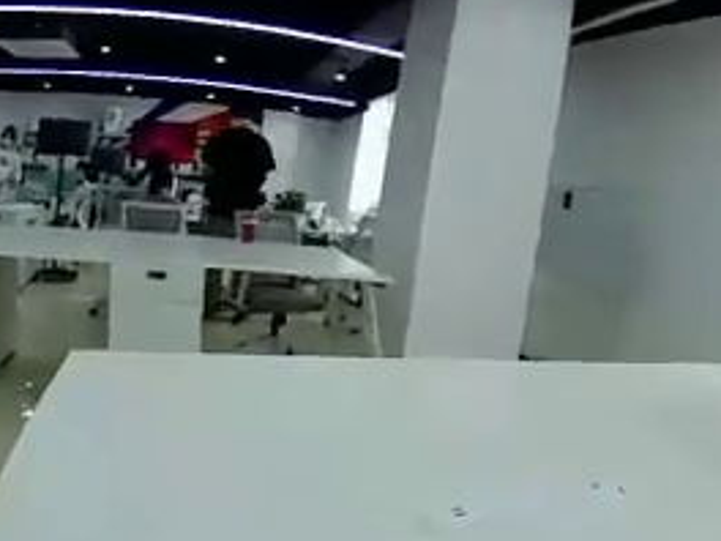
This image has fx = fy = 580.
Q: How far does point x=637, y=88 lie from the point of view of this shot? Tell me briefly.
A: Point x=637, y=88 is at a depth of 10.4 feet.
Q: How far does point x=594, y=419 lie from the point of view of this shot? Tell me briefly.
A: Point x=594, y=419 is at a depth of 2.9 feet.
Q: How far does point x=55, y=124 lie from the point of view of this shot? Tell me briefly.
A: Point x=55, y=124 is at a depth of 16.2 feet.
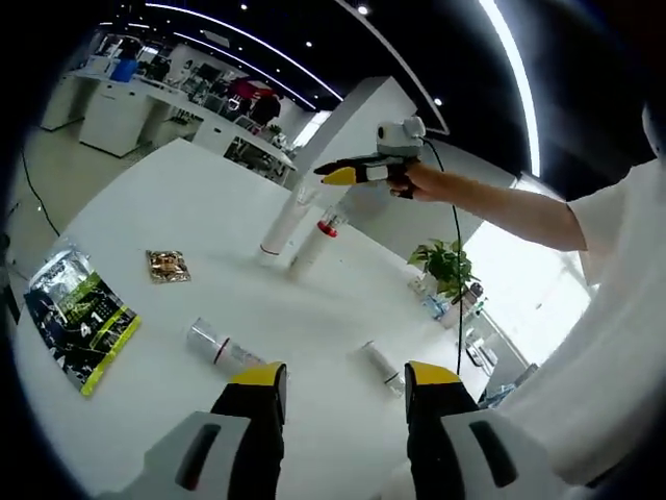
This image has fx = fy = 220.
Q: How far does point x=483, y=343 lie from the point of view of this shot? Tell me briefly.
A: Point x=483, y=343 is at a depth of 4.3 feet.
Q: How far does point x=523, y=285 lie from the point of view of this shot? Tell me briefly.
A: Point x=523, y=285 is at a depth of 5.8 feet.
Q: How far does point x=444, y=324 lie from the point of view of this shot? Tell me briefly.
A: Point x=444, y=324 is at a depth of 3.1 feet.
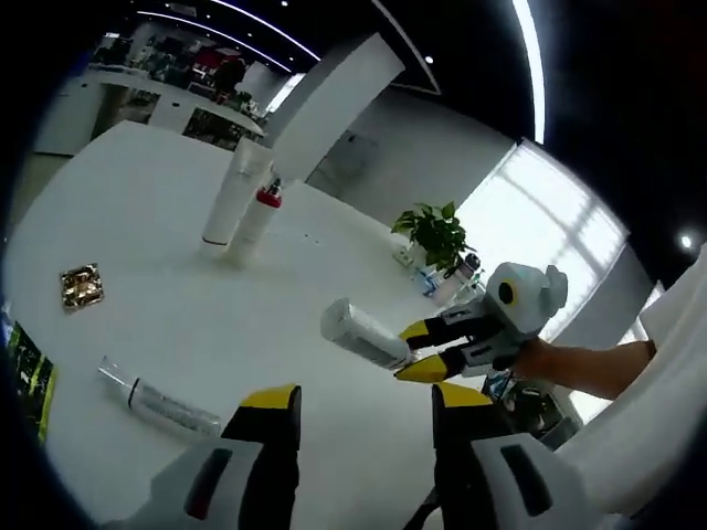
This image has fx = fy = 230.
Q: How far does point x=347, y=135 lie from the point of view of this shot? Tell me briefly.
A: Point x=347, y=135 is at a depth of 10.5 feet.
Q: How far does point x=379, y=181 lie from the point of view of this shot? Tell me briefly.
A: Point x=379, y=181 is at a depth of 9.4 feet.
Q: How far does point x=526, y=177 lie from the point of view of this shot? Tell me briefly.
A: Point x=526, y=177 is at a depth of 6.4 feet.
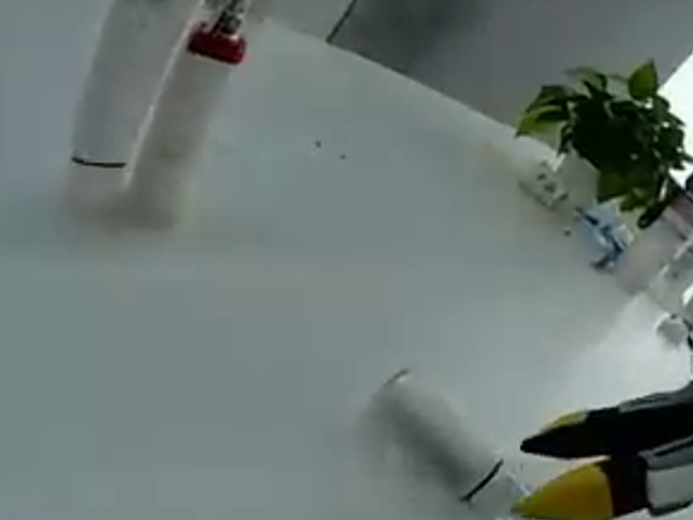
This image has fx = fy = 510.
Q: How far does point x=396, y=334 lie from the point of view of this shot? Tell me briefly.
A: Point x=396, y=334 is at a depth of 1.2 feet.
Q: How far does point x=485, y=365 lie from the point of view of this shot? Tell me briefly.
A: Point x=485, y=365 is at a depth of 1.3 feet.
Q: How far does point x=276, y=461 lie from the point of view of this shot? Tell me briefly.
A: Point x=276, y=461 is at a depth of 0.8 feet.
